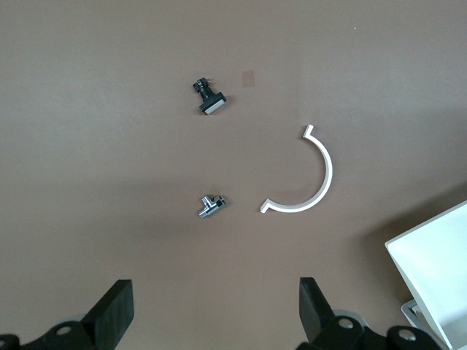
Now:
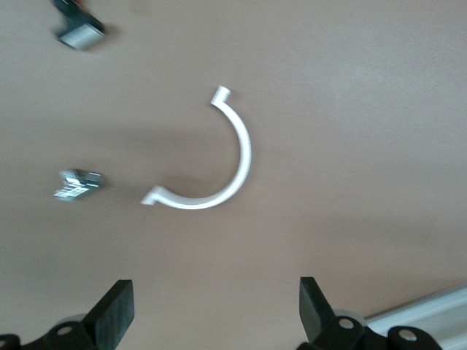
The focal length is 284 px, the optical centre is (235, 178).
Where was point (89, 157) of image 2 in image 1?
[217, 184]
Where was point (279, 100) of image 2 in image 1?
[347, 128]
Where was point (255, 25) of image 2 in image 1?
[325, 82]
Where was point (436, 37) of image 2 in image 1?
[451, 71]
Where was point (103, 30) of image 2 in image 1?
[225, 100]
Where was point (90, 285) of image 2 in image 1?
[219, 282]
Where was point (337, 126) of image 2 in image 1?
[390, 140]
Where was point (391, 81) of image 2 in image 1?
[424, 104]
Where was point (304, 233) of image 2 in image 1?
[378, 221]
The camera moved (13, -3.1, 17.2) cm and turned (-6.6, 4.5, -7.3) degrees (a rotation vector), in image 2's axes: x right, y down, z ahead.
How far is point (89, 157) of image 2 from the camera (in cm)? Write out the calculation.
In image 1: (217, 184)
Lens distortion: small
Corrected for the turn = (217, 184) rotated by (6.6, -4.5, 7.3) degrees = (196, 147)
Shift in x = 196 - 89 = 107 px
Pixels from centre = 196 - 235 = -39 px
Depth = (focal length * move right - pixels from centre * move ahead) / shift = (284 * 13 - (-39) * 17.2) / 107 = (3692 - (-670.8)) / 107 = 4362.8 / 107 = 40.8 cm
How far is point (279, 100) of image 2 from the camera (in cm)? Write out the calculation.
In image 1: (347, 128)
Lens distortion: small
Corrected for the turn = (347, 128) rotated by (6.6, -4.5, 7.3) degrees = (332, 109)
Shift in x = 332 - 279 = 53 px
Pixels from centre = 332 - 235 = 97 px
Depth = (focal length * move right - pixels from centre * move ahead) / shift = (284 * 13 - 97 * 17.2) / 53 = (3692 - 1668.4) / 53 = 2023.6 / 53 = 38.2 cm
